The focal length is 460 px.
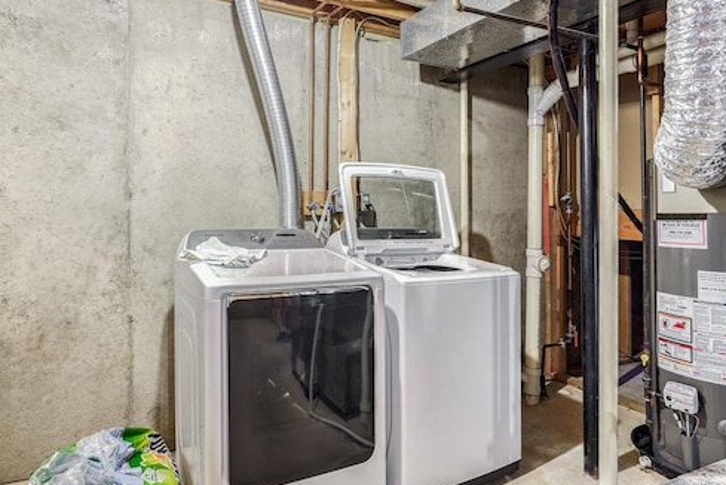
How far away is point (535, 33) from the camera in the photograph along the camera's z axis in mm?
2401

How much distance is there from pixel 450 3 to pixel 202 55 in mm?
1342

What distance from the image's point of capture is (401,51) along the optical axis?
2.86m

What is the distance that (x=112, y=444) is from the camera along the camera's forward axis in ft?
5.70

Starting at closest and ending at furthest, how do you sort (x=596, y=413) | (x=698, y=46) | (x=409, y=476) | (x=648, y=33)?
1. (x=698, y=46)
2. (x=409, y=476)
3. (x=596, y=413)
4. (x=648, y=33)

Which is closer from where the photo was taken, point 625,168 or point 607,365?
point 607,365

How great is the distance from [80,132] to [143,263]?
696mm

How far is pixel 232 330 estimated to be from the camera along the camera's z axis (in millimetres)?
1481

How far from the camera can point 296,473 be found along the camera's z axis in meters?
1.63

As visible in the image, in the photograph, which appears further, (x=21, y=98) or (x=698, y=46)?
(x=21, y=98)

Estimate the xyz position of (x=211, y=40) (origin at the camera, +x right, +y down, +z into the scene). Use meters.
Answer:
(-0.82, -1.09, 2.37)

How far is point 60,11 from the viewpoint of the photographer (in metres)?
2.03

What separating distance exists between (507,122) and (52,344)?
3180 millimetres

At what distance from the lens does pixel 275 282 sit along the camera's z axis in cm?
153

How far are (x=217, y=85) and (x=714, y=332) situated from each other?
2.53m

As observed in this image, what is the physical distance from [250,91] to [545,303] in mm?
2574

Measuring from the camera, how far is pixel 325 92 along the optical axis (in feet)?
8.90

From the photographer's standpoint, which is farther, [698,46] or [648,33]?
[648,33]

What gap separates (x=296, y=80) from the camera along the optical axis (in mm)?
2631

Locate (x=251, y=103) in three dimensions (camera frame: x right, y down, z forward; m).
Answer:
(-0.63, -0.78, 2.49)

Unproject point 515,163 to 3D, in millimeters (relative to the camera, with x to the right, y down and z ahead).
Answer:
(1132, -593, 3500)

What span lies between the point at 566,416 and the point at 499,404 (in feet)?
3.55

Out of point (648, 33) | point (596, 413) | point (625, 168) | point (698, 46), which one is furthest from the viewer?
point (625, 168)
